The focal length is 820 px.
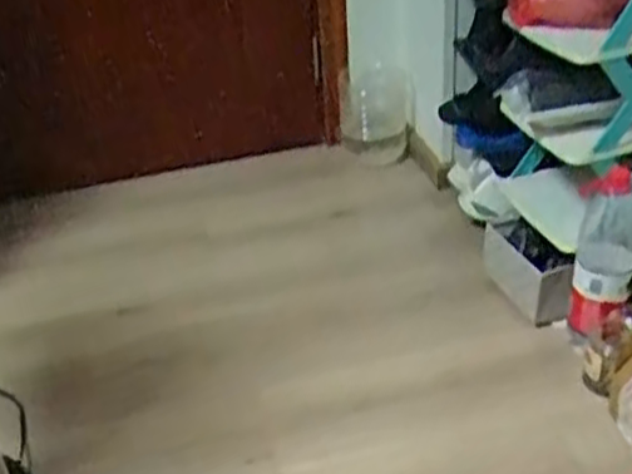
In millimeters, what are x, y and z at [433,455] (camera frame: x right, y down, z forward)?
(159, 297, 1124)

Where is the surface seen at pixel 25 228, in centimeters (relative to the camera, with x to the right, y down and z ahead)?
(-44.4, -1.2, 123.8)

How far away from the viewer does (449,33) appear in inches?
63.39

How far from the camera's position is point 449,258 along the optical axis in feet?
5.163

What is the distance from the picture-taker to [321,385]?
3.925ft

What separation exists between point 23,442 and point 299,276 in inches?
21.56

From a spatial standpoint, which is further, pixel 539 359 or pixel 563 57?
pixel 539 359

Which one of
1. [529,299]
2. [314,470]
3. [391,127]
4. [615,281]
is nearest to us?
[314,470]

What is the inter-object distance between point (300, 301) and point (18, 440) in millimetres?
518

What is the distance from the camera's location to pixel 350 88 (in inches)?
72.29

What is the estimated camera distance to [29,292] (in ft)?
4.358

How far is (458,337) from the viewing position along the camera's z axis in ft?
4.426

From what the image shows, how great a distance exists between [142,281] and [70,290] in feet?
0.440

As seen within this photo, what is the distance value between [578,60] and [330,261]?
0.574 m

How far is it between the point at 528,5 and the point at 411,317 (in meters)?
0.532

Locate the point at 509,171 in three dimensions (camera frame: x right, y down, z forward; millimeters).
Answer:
(347, -118, 1489)

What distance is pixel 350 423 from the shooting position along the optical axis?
1148 millimetres

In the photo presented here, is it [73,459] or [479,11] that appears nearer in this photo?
[73,459]

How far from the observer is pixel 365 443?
1122mm

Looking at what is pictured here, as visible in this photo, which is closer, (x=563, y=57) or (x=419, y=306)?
(x=563, y=57)

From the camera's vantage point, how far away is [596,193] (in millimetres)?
1204

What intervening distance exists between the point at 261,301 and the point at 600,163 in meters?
0.607

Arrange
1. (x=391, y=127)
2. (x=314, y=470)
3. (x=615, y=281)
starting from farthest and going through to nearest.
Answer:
(x=391, y=127) → (x=615, y=281) → (x=314, y=470)
